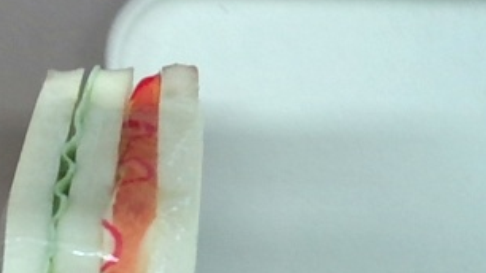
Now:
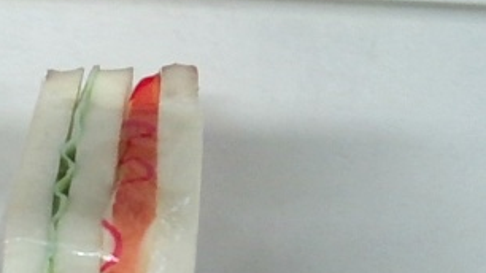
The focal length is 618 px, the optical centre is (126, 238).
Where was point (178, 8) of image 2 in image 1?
[432, 11]
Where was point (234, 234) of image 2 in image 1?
[460, 204]
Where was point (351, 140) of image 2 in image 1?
out of view
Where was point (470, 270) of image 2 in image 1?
out of view
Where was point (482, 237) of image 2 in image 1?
out of view
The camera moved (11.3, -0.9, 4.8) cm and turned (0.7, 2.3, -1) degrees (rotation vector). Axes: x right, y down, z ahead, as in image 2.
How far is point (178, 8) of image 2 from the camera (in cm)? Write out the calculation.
In image 1: (432, 11)
Lens distortion: small
Corrected for the turn = (432, 11) rotated by (-0.7, -2.3, 1) degrees = (404, 29)
Shift in x = 404 - 178 = 226 px
Pixels from centre = 404 - 126 = 278 px
Depth = (focal length * move right - pixels from centre * move ahead) / shift = (618 * 11.3 - 278 * 4.8) / 226 = (6983.4 - 1334.4) / 226 = 5649 / 226 = 25.0 cm
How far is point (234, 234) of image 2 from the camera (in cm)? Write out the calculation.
In image 1: (460, 204)
Lens distortion: small
Corrected for the turn = (460, 204) rotated by (-0.7, -2.3, 1) degrees = (429, 218)
Shift in x = 429 - 234 = 195 px
Pixels from centre = 429 - 126 = 303 px
Depth = (focal length * move right - pixels from centre * move ahead) / shift = (618 * 11.3 - 303 * 4.8) / 195 = (6983.4 - 1454.4) / 195 = 5529 / 195 = 28.4 cm
